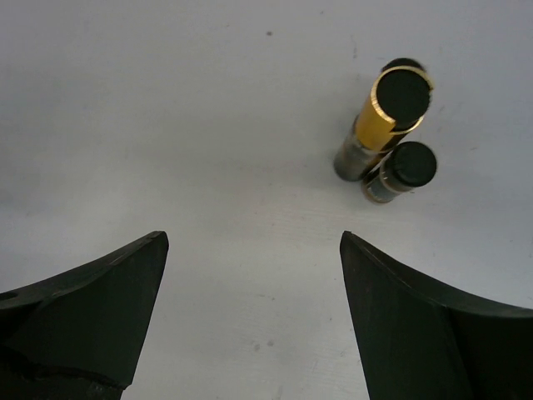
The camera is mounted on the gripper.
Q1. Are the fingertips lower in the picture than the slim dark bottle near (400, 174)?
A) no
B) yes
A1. B) yes

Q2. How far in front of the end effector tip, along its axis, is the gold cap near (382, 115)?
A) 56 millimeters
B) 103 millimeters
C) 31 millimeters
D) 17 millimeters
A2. B) 103 millimeters

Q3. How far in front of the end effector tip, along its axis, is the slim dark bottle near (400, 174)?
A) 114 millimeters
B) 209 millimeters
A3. A) 114 millimeters

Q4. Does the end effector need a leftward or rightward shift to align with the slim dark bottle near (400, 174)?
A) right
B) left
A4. A) right

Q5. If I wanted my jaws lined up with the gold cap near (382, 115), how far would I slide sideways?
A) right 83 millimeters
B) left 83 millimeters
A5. A) right 83 millimeters

